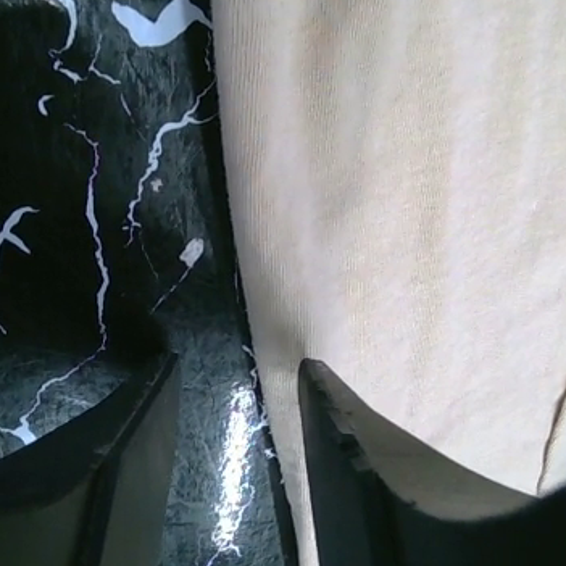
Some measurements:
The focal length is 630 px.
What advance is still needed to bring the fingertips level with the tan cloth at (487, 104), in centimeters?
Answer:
5.1 centimeters
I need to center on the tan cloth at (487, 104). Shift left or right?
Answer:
right
